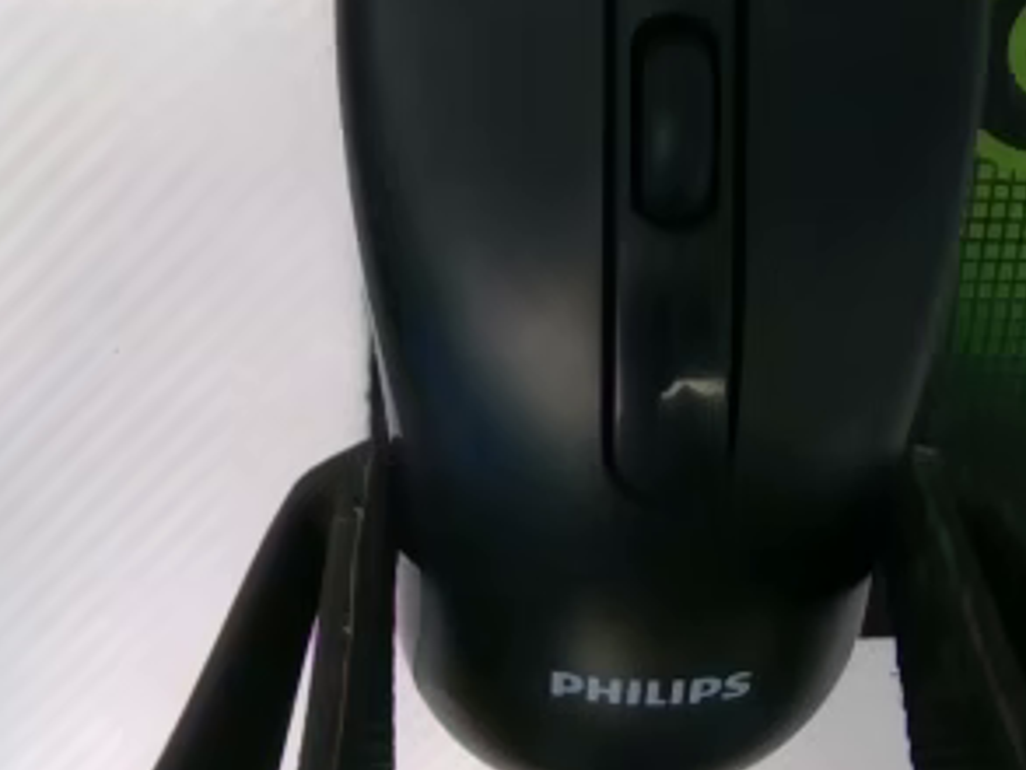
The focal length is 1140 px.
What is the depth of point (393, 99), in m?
0.10
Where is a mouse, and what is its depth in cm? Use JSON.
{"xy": [663, 82], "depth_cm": 9.4}
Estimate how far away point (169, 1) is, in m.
0.18
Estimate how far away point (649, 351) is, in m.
0.10
